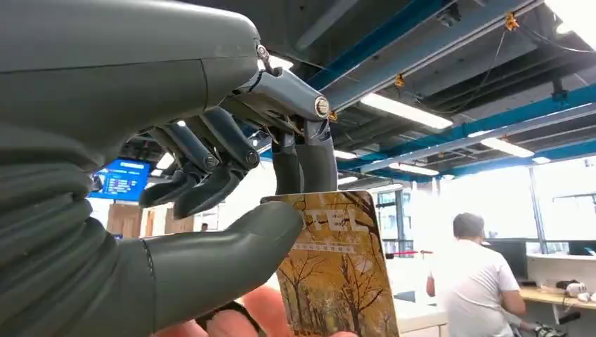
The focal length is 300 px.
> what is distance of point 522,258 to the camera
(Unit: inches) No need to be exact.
Close to 81 inches.
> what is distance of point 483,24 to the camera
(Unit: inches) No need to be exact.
Close to 82 inches.
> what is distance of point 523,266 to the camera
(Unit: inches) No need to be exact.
Close to 81 inches.
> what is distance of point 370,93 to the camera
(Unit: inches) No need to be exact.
Close to 106 inches.
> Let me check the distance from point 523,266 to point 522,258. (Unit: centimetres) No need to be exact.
About 5 centimetres, straight-line.
